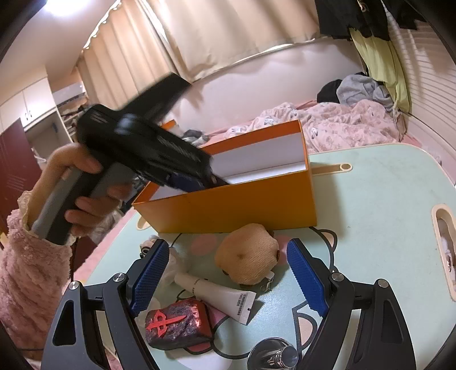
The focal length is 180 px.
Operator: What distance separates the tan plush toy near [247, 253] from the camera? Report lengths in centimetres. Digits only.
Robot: 13.6
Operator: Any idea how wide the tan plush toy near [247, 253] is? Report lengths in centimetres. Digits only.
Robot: 5.1
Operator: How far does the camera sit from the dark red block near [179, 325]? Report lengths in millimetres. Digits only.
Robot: 107
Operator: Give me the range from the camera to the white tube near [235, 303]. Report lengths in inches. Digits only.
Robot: 4.8
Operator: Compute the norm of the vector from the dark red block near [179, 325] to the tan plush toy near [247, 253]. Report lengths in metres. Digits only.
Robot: 0.084
